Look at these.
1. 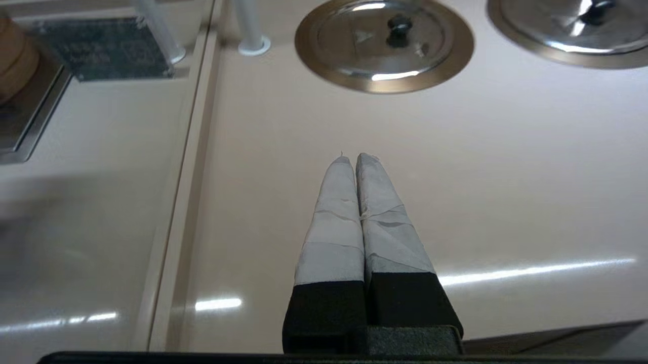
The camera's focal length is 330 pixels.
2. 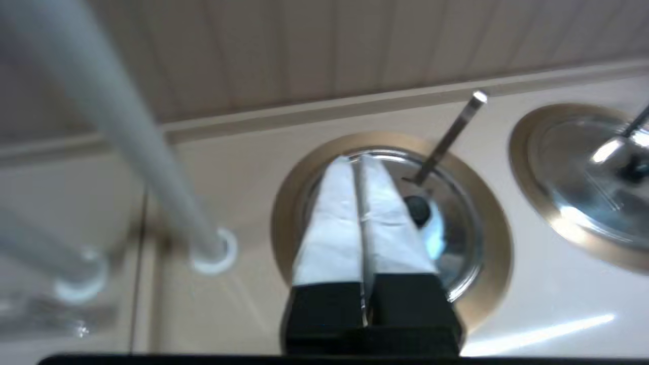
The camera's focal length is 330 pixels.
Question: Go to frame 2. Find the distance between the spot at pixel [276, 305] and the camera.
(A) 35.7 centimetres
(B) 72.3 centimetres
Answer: A

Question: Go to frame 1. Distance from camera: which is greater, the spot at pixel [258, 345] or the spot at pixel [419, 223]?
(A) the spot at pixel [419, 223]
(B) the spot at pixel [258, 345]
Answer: A

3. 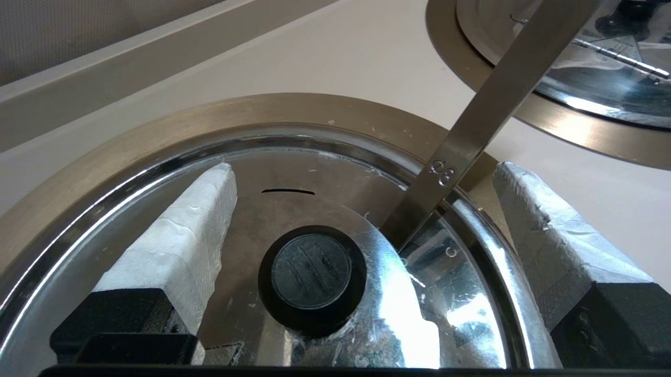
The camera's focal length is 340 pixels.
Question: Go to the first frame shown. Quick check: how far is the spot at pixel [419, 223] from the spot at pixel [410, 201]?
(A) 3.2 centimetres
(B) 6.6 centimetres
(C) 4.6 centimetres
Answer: A

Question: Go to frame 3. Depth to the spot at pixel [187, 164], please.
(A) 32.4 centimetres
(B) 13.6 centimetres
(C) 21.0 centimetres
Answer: C

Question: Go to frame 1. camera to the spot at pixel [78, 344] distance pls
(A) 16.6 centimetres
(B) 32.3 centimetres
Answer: B

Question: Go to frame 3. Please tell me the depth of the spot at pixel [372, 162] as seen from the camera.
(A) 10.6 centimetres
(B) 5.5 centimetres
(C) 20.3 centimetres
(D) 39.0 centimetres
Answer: C

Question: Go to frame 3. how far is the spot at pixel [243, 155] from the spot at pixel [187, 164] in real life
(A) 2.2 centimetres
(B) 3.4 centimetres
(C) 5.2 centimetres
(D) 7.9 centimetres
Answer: B

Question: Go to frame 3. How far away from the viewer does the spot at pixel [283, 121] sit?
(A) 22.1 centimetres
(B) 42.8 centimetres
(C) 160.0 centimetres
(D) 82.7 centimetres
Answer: A

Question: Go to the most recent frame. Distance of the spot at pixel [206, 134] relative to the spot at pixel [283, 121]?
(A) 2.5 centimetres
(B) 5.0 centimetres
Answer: B

